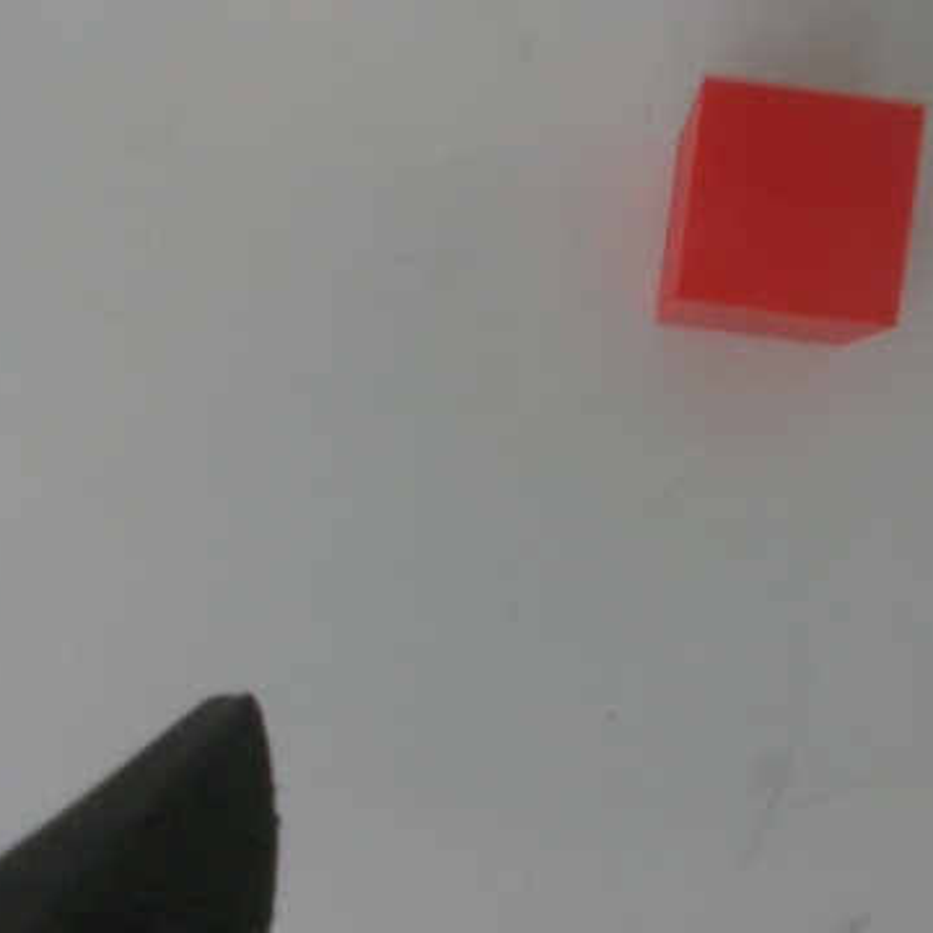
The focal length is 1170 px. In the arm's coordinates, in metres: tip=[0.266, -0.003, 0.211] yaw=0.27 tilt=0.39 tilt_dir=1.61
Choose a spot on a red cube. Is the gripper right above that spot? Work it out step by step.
Red cube: pixel (791, 211)
Spot straight below the gripper: (556, 596)
Error right in the picture: about 0.051 m
Error up in the picture: about 0.088 m
Picture right, in the arm's axes = (cos(yaw), sin(yaw)) = (cos(0.27), sin(0.27)) = (0.964, 0.267)
Picture up, in the arm's axes = (-sin(yaw), cos(yaw)) = (-0.267, 0.964)
Move = error right * picture right + error up * picture up = 0.051 * (0.964, 0.267) + 0.088 * (-0.267, 0.964) = (0.026, 0.098) m
New position = tip + move = (0.266, -0.003) + (0.026, 0.098) = (0.292, 0.095) m
Distance to move = sqrt(0.026^2 + 0.098^2) = 0.101 m
Lined up (within 0.02 m)? 0.101 >= 0.02, so no
